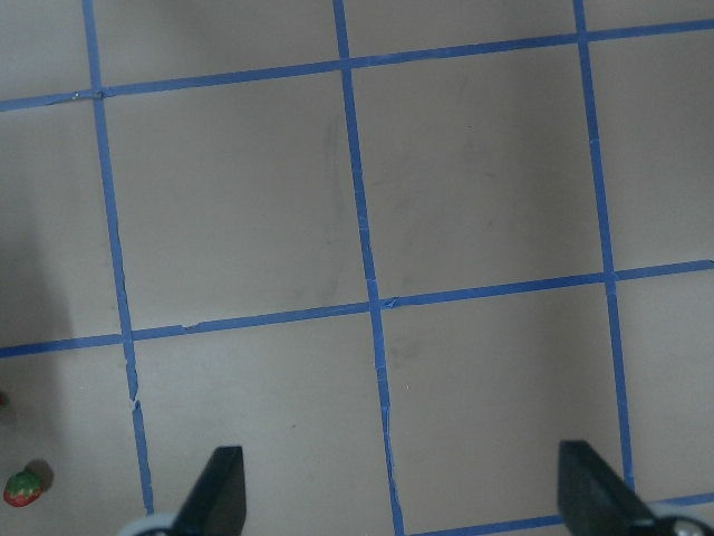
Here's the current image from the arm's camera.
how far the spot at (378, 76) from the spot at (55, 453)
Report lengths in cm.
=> 48.9 cm
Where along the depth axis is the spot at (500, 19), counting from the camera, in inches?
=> 20.0 in
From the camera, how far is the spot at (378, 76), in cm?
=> 50.6 cm
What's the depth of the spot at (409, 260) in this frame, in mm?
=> 512 mm
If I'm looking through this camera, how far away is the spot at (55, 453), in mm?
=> 508 mm
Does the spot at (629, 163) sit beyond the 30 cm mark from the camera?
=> yep
